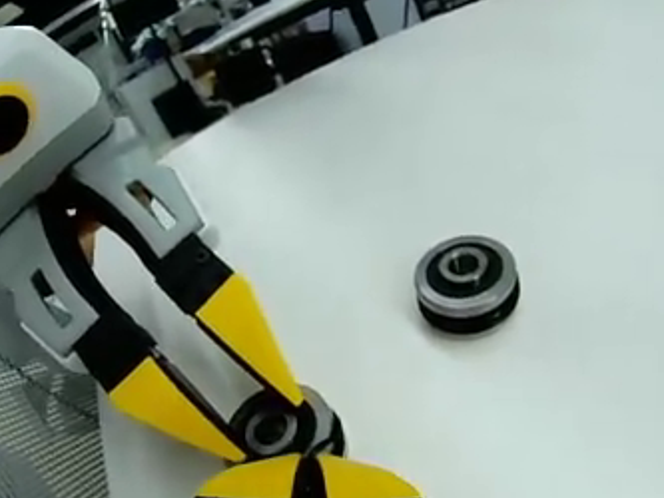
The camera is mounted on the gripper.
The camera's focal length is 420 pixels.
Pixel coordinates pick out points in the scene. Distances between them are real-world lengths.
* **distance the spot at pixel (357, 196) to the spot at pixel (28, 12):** 4985 millimetres
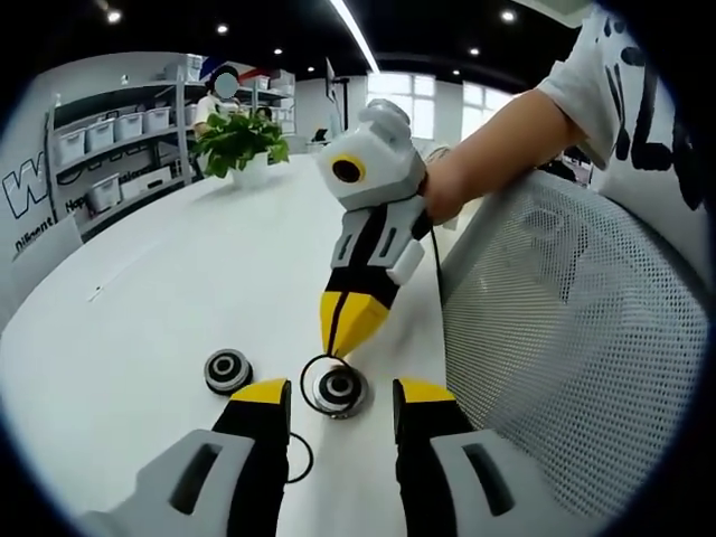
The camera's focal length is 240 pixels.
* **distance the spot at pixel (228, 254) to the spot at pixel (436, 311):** 328 millimetres
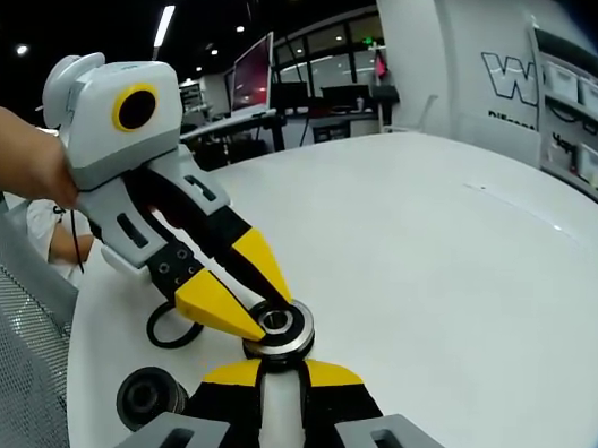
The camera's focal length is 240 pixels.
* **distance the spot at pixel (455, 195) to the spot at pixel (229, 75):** 5501 millimetres
